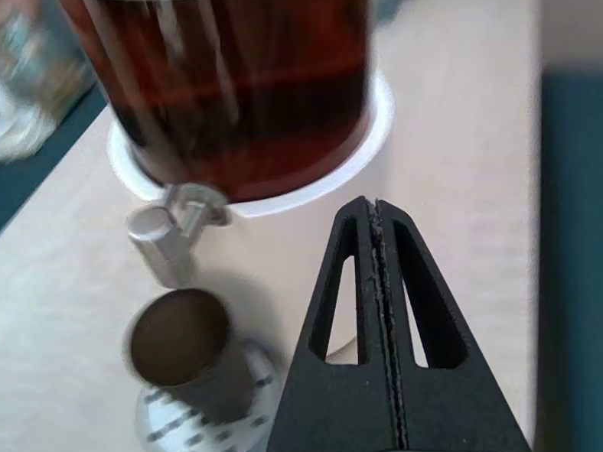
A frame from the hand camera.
How far does the camera sit from the surface at (58, 92)? Give it in m. Digits only.
Answer: 1.333
Find the distance between the surface at (6, 160) and the camera. Give it in m. Digits only.
Answer: 1.331
How far are the surface at (152, 162) and the surface at (58, 92) from each other? Give it in m. Digits only.
Answer: 1.204
The surface at (152, 162) is how far from the camera? Give it in m. Digits only.
Answer: 0.311
